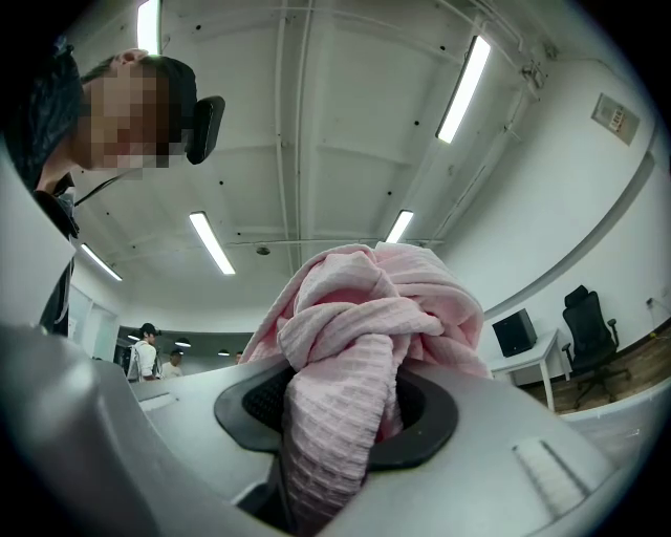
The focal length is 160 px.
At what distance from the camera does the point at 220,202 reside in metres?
2.053

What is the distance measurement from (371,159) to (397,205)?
0.800m

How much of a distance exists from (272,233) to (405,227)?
2230 millimetres

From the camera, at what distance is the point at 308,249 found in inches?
118.72

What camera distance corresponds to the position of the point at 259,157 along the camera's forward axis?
166.3 centimetres

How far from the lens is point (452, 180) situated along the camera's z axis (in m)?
1.960

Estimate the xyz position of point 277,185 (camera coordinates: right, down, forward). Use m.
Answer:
(-0.842, -1.259, 2.026)

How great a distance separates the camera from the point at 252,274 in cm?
356.9

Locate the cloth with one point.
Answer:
(367, 314)

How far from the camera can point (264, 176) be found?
6.211 ft

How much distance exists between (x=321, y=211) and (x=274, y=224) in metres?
0.865

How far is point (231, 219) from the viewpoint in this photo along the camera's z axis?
7.690ft

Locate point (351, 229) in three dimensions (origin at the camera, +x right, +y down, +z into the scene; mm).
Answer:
(285, -796, 2817)

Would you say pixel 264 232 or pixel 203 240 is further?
pixel 264 232

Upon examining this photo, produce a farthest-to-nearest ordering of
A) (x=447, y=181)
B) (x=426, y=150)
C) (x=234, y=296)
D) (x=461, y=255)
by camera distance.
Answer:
1. (x=234, y=296)
2. (x=461, y=255)
3. (x=447, y=181)
4. (x=426, y=150)

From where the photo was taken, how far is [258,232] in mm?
2659

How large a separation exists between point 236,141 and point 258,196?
0.856 m

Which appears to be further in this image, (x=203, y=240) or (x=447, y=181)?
(x=447, y=181)
